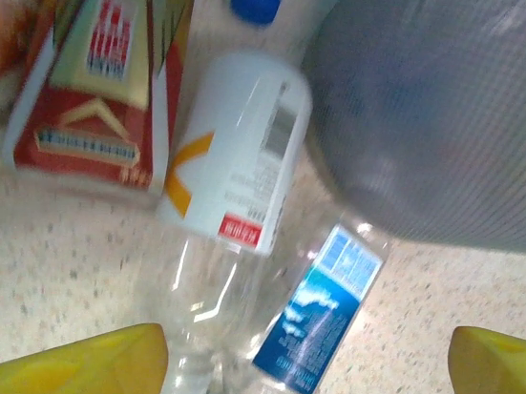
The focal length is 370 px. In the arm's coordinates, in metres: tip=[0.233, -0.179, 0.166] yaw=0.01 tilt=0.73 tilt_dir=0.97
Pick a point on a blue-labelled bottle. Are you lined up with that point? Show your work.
Blue-labelled bottle: pixel (316, 319)
Going straight down, the gripper lands at: (197, 288)
Error right in the picture ≈ 0.056 m
Error up in the picture ≈ -0.015 m
Picture right, in the arm's axes = (cos(yaw), sin(yaw)) = (cos(0.01), sin(0.01)) = (1.000, 0.010)
Picture up, in the arm's axes = (-sin(yaw), cos(yaw)) = (-0.010, 1.000)
Move = error right × picture right + error up × picture up = 0.056 × (1.000, 0.010) + (-0.015) × (-0.010, 1.000) = (0.056, -0.014) m
Target = tip + move = (0.233, -0.179) + (0.056, -0.014) = (0.289, -0.193) m
Length of the move = √(0.056² + (-0.014)²) = 0.058 m
Lined up (within 0.02 m)? 0.058 ≥ 0.02, so no
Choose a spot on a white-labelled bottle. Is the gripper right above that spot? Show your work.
White-labelled bottle: pixel (240, 156)
Going straight down, the gripper lands at: (197, 288)
Error right in the picture ≈ 0.008 m
Error up in the picture ≈ 0.068 m
Picture right, in the arm's axes = (cos(yaw), sin(yaw)) = (cos(0.01), sin(0.01)) = (1.000, 0.010)
Picture up, in the arm's axes = (-sin(yaw), cos(yaw)) = (-0.010, 1.000)
Move = error right × picture right + error up × picture up = 0.008 × (1.000, 0.010) + 0.068 × (-0.010, 1.000) = (0.007, 0.068) m
Target = tip + move = (0.233, -0.179) + (0.007, 0.068) = (0.240, -0.111) m
Length of the move = √(0.007² + 0.068²) = 0.068 m
Lined up (within 0.02 m)? 0.068 ≥ 0.02, so no
